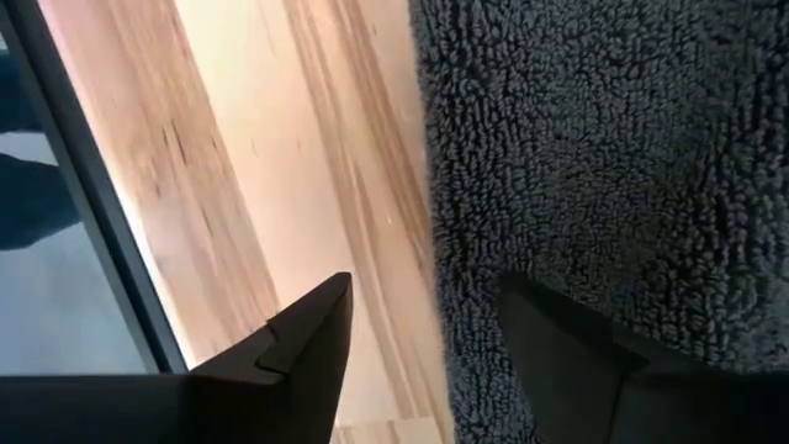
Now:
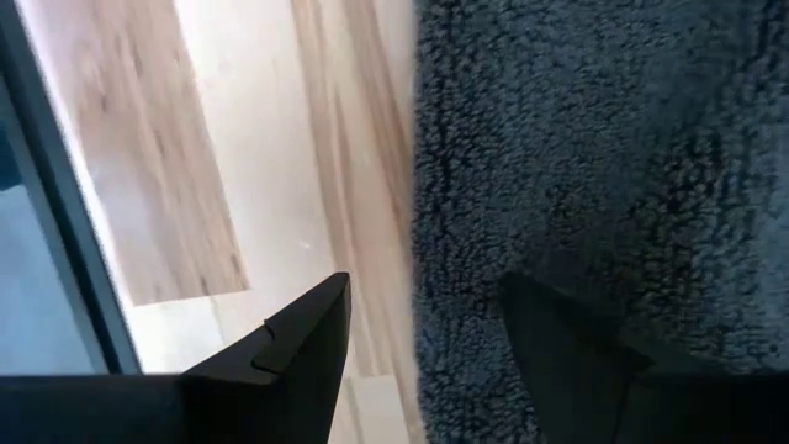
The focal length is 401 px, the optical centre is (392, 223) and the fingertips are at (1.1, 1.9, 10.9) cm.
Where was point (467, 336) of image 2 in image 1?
[497, 390]
